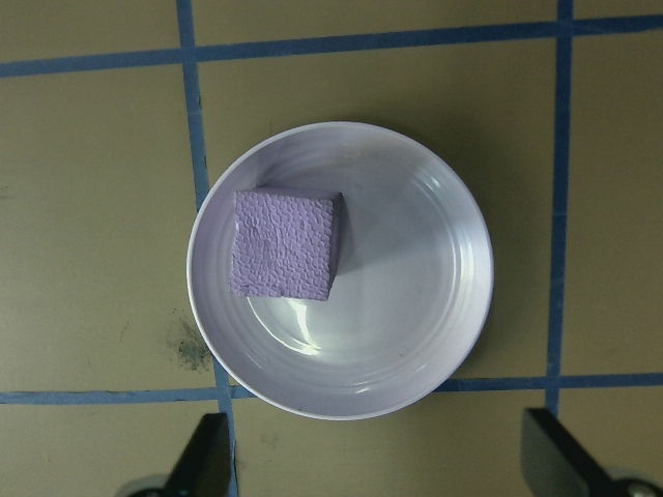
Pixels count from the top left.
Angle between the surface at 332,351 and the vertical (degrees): 87 degrees
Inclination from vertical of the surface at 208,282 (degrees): 55 degrees
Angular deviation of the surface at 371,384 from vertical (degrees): 53 degrees
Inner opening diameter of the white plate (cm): 18.9 cm
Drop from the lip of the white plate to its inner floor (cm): 2.3 cm
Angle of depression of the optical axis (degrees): 78 degrees
